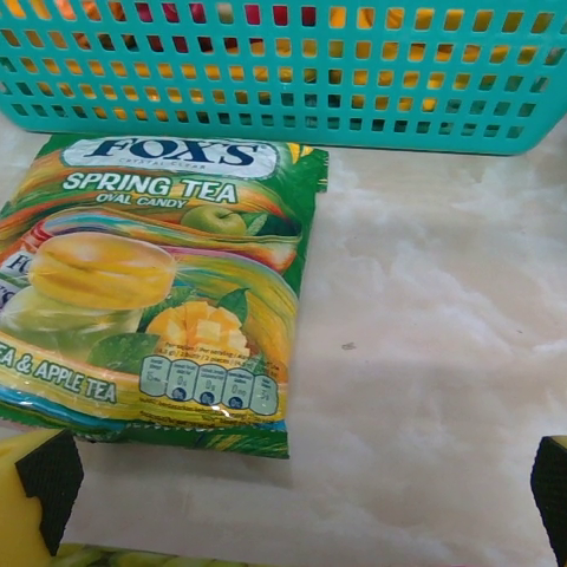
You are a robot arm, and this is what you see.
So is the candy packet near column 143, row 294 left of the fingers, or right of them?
left
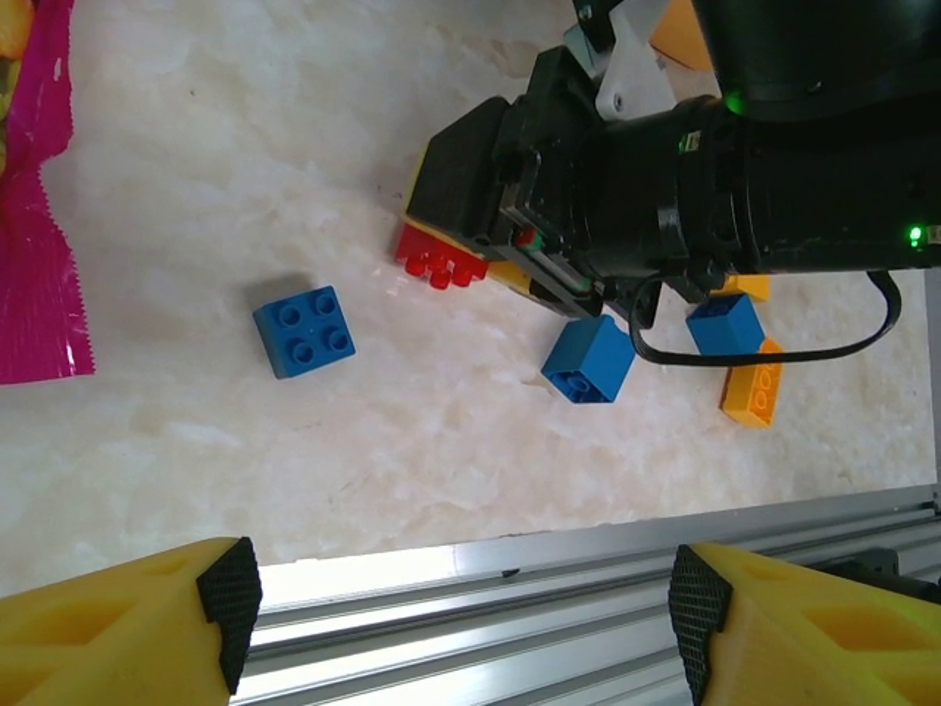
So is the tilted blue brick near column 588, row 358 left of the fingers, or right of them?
right
